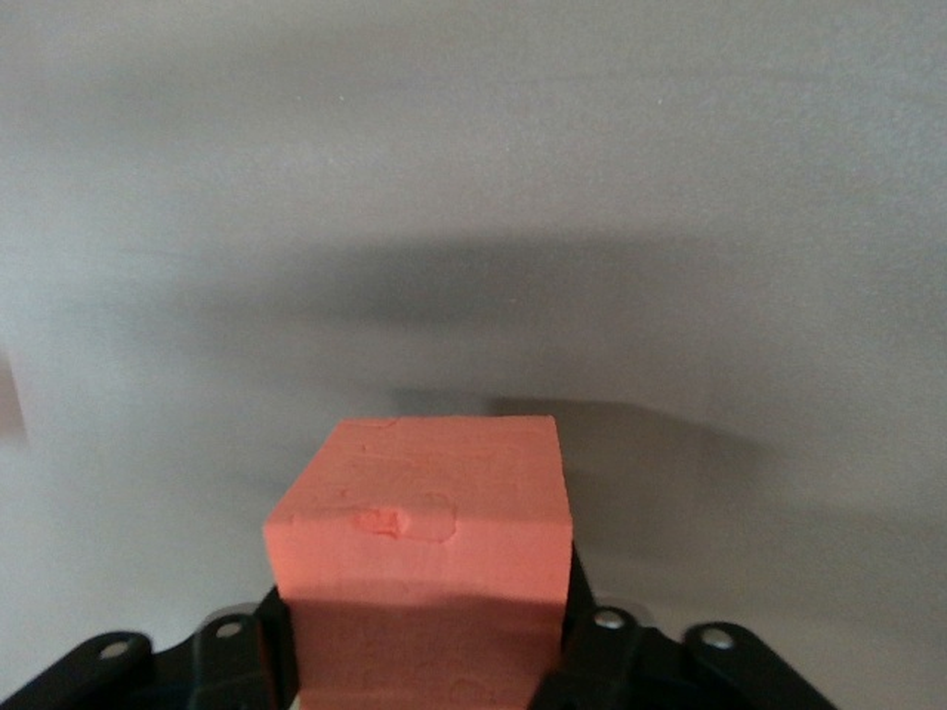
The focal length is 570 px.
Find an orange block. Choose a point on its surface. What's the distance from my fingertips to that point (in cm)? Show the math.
Where the fingertips would meet: at (439, 565), depth ≈ 16.4 cm
Orange block: at (419, 543), depth ≈ 11.7 cm
Forward = object depth − fingertip depth = 11.7 − 16.4 = -4.7 cm
Right of the fingertips ≈ -0.1 cm
Down from the fingertips ≈ -2.2 cm
Distance = √(forward² + right² + down²) = √((-4.7)² + (-0.1)² + (-2.2)²) = 5.2 cm
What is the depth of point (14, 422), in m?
0.399
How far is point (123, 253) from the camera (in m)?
0.296
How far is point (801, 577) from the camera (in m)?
0.183
